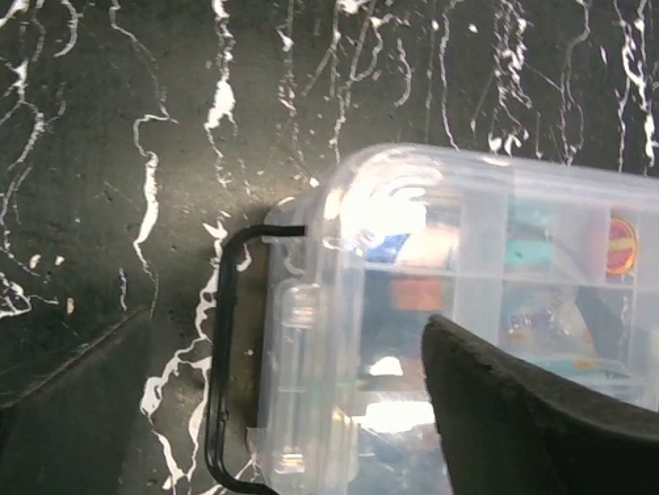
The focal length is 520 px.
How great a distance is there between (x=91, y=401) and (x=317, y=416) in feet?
0.256

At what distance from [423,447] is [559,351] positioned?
6.3 cm

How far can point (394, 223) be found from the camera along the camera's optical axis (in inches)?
6.67

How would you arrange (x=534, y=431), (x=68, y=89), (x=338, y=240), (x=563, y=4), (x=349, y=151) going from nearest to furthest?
1. (x=534, y=431)
2. (x=338, y=240)
3. (x=68, y=89)
4. (x=349, y=151)
5. (x=563, y=4)

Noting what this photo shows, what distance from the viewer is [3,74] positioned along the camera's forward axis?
0.802 feet

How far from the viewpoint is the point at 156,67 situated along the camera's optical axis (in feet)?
0.883

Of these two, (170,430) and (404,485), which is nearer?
(404,485)

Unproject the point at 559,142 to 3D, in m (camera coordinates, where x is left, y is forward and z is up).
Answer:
(-0.152, 0.353, 0.069)

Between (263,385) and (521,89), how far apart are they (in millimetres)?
248

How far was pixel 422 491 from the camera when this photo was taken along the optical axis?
17.6 centimetres

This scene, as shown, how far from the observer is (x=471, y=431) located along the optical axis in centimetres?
11.1

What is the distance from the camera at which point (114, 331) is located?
0.119 metres

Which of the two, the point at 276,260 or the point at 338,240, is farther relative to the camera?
the point at 276,260

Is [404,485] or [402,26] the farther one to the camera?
[402,26]

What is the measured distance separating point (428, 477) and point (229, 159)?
187 mm

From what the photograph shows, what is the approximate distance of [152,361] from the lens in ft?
0.876

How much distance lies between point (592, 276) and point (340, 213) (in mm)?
105

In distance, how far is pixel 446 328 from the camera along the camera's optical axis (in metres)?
0.131

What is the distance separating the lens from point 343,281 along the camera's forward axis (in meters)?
0.164

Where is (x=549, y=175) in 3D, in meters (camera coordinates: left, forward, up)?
(-0.078, 0.189, 0.026)

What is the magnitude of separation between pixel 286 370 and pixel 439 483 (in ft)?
0.222

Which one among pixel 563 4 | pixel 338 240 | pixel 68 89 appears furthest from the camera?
pixel 563 4

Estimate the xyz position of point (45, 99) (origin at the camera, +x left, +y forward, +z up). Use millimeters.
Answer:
(144, 251, 75)
